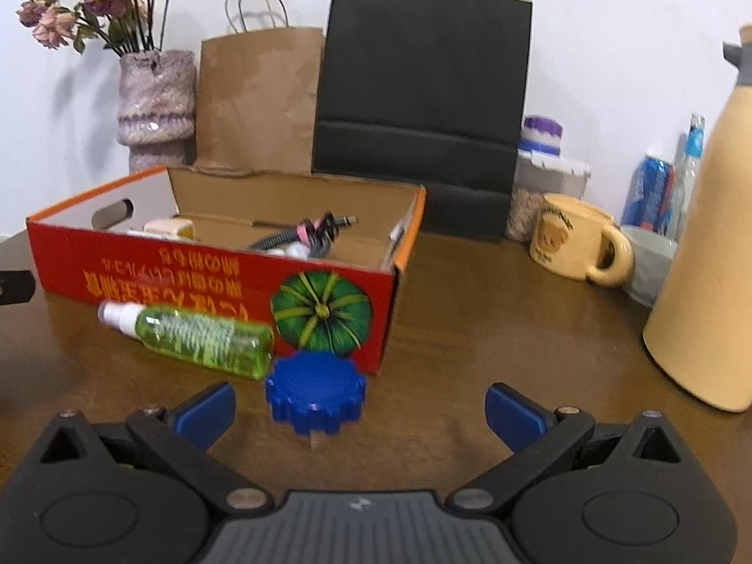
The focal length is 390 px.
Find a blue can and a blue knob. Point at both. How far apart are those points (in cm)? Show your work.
Blue can: pixel (650, 183), depth ~ 46.4 cm
Blue knob: pixel (315, 391), depth ~ 19.1 cm
Difference across the image ~ 52.8 cm
Depth difference = 46.4 - 19.1 = 27.3 cm
Straight-line distance = sqrt(difference across the image**2 + depth difference**2) = sqrt(52.8**2 + 27.3**2) = 59.4 cm
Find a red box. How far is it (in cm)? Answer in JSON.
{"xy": [82, 263], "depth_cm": 24.1}
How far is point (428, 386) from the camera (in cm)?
22.8
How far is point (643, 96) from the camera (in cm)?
44.2
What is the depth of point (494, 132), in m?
0.420
